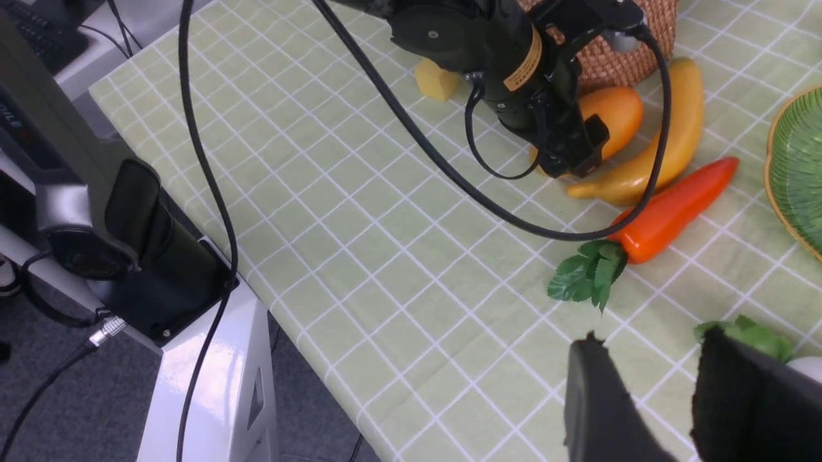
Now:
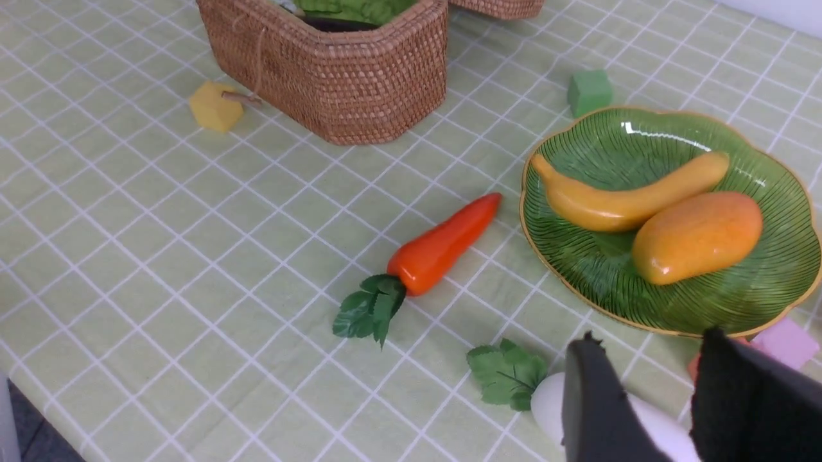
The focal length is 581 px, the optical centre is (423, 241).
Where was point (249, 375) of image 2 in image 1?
[468, 327]
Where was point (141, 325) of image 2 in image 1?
[374, 274]
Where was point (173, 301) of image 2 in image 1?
[401, 255]
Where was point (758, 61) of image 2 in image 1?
out of view
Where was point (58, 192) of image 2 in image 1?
[305, 155]
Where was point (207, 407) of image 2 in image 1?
[431, 351]
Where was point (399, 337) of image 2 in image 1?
[618, 305]
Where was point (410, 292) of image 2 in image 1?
[631, 260]
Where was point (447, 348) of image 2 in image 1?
[671, 320]
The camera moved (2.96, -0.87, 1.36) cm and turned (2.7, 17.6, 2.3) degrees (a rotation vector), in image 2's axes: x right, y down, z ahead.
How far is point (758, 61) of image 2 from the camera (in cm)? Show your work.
In image 1: out of view, so can't triangulate
Estimated depth ~ 67.7 cm
